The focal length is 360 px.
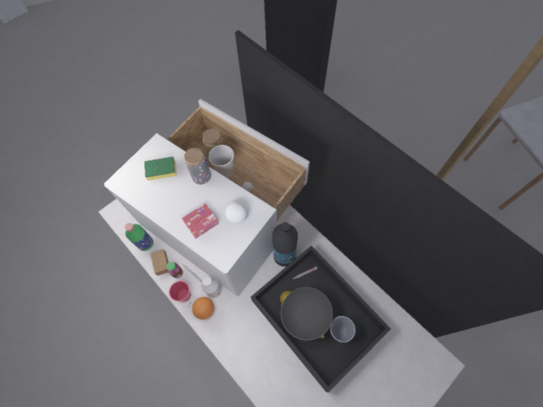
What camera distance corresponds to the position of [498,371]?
5.992 ft

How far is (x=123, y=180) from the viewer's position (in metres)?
1.215

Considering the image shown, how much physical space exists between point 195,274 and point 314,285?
18.23 inches

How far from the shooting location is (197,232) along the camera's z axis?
109.2 centimetres

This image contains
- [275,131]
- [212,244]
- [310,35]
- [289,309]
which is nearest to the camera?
[212,244]

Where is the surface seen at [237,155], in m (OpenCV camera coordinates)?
(-0.137, -0.192, 1.438)

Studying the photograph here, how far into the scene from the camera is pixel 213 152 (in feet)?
4.358

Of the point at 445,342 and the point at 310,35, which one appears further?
the point at 310,35

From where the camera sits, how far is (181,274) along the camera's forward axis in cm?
139.4

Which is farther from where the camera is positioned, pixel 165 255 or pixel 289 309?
pixel 165 255

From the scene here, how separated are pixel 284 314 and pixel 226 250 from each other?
0.352 m

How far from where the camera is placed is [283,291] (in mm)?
1370

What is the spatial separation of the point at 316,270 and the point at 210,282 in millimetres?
418

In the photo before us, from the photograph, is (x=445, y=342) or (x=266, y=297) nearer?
(x=266, y=297)

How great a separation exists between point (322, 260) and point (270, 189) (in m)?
0.333

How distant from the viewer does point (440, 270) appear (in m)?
1.416

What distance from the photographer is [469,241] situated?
1.168m

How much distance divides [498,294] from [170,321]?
1.563 metres

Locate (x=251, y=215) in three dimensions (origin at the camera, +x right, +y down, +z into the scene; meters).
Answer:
(-0.064, 0.039, 1.146)

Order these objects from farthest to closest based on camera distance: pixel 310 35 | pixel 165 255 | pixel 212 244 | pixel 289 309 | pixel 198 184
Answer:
pixel 310 35
pixel 165 255
pixel 289 309
pixel 198 184
pixel 212 244

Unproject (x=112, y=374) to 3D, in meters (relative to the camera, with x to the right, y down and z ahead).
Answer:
(-0.825, 0.887, 1.865)

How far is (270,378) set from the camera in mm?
1243

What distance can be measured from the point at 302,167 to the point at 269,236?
269 millimetres
